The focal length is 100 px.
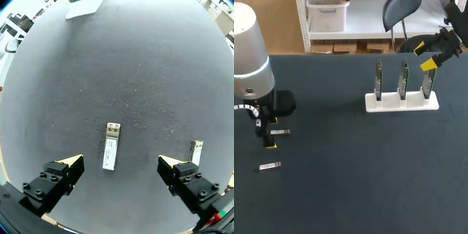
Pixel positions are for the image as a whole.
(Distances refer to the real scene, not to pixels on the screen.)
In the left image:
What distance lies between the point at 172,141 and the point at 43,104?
0.191 m

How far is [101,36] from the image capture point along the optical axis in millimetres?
125

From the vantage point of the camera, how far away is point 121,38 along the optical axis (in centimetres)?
12.2

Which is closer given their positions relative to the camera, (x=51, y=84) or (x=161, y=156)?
(x=161, y=156)

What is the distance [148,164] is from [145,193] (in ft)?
0.158

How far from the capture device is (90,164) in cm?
11.8

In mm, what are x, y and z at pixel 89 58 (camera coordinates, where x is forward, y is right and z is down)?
(125, -39, -83)

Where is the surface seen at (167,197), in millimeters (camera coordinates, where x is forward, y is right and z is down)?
(105, 76, 121)

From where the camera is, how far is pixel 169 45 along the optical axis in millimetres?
114

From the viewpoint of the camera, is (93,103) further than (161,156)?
Yes

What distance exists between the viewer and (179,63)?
112 mm

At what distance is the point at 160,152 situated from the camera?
0.364 ft

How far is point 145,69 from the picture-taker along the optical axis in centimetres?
11.7

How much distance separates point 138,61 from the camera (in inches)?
4.64

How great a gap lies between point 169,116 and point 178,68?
7.1 cm

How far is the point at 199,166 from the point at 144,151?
97mm

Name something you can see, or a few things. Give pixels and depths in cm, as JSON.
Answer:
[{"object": "silver rectangular metal optical module", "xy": [112, 146], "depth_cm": 10.9}]
